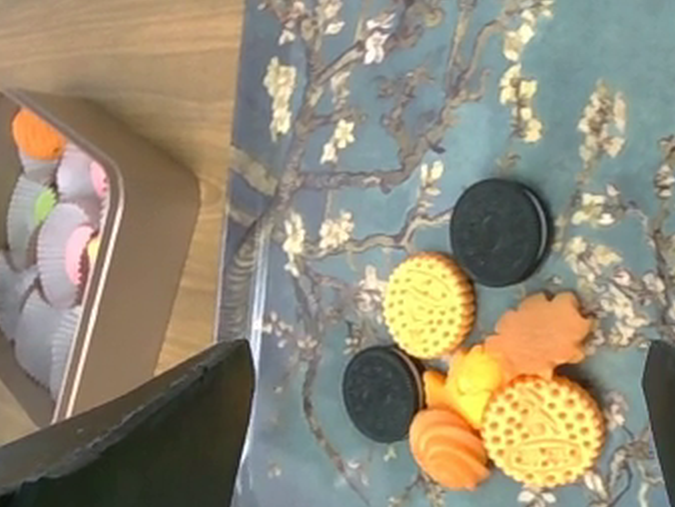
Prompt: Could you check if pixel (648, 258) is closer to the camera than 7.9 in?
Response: no

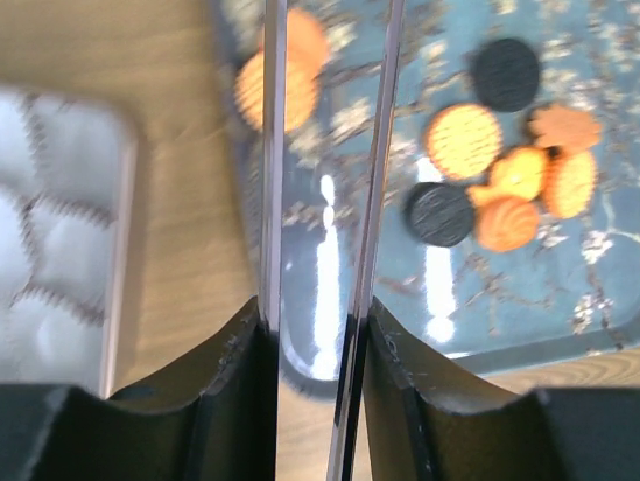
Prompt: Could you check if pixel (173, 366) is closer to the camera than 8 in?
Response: yes

